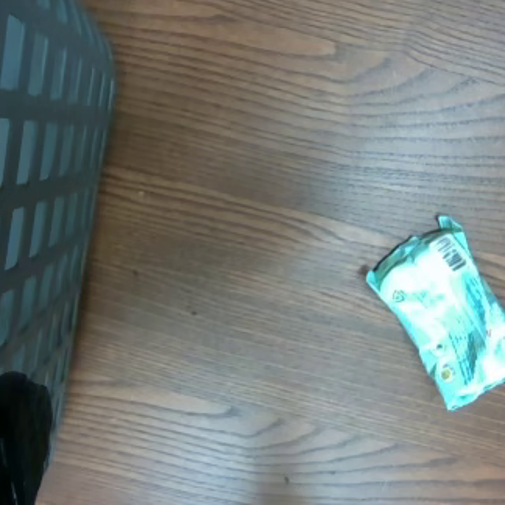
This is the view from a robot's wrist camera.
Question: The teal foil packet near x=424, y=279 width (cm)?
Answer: 6.5

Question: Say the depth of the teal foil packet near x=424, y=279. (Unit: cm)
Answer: 35.7

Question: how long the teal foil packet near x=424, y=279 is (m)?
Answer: 0.118

